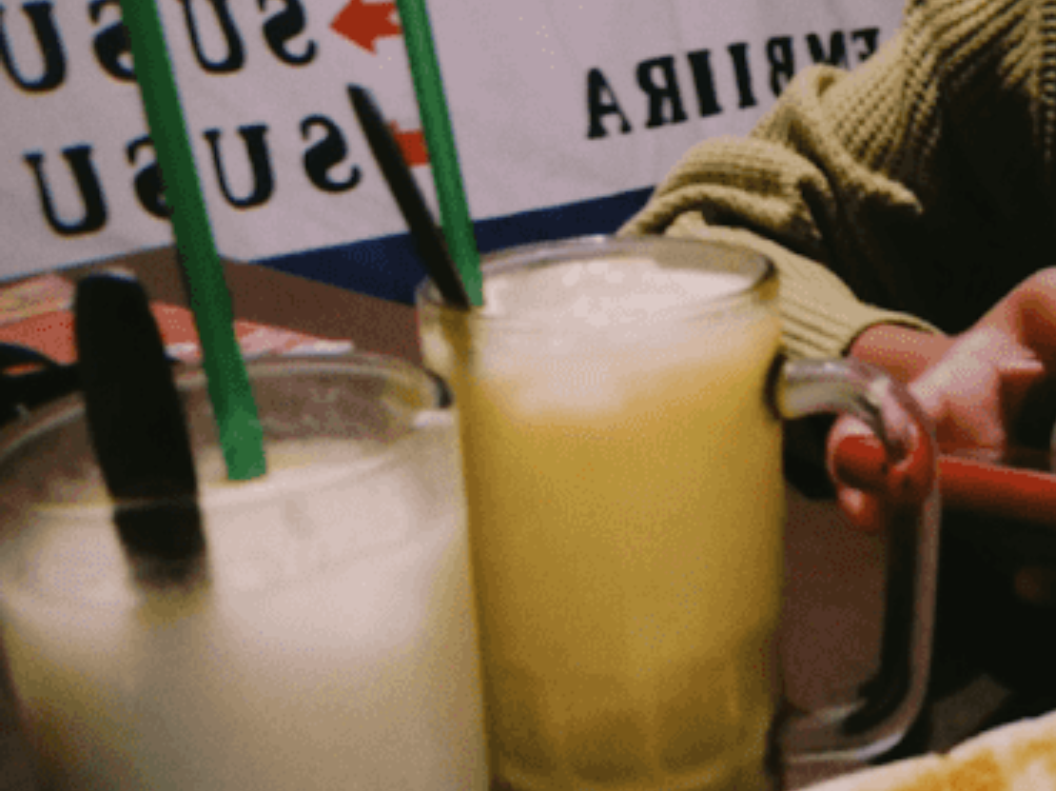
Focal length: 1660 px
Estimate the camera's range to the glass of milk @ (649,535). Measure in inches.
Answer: 13.6 in.
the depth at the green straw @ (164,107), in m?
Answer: 0.297 m.
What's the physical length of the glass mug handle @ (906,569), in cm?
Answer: 8.7 cm.
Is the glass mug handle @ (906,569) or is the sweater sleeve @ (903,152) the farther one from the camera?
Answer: The sweater sleeve.
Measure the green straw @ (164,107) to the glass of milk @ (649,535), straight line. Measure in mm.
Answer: 130 mm.
